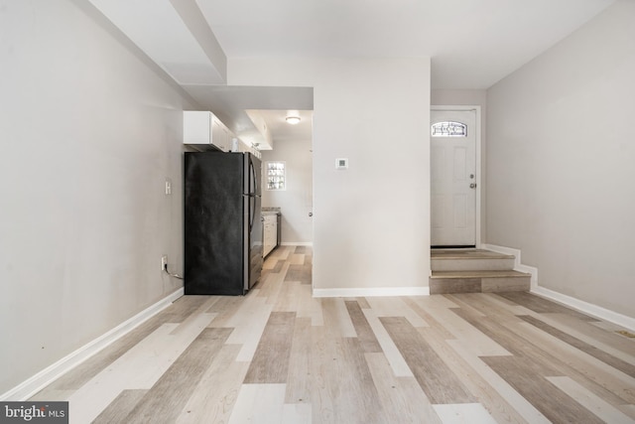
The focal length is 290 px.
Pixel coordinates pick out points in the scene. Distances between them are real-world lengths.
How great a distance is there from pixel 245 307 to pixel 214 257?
71 centimetres

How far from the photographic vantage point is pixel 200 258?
319 centimetres

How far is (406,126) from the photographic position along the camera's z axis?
3.18 meters

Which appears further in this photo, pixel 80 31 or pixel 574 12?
pixel 574 12

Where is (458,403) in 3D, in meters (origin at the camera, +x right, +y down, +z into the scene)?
(0.65, 0.88, 1.36)

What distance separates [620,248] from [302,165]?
5931mm

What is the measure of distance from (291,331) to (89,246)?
4.80 feet

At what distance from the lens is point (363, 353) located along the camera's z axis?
1858 millimetres

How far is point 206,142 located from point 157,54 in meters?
0.96

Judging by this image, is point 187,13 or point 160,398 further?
point 187,13

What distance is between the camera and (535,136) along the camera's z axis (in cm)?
320

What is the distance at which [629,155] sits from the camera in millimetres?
2293

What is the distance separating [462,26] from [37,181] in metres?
3.27

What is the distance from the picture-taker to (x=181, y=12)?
77.7 inches

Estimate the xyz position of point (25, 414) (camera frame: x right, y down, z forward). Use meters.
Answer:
(-1.31, 0.91, 1.32)

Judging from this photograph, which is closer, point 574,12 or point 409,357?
point 409,357

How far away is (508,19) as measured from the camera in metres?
2.50

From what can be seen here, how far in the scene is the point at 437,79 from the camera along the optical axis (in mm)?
3754

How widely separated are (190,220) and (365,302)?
6.74 feet

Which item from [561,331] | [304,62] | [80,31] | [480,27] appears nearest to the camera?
[80,31]

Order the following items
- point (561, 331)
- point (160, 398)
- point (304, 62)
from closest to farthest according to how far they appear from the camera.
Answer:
point (160, 398), point (561, 331), point (304, 62)

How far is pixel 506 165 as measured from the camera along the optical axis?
3674 millimetres

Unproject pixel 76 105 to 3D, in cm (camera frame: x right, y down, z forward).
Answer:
(-143, -63, 174)
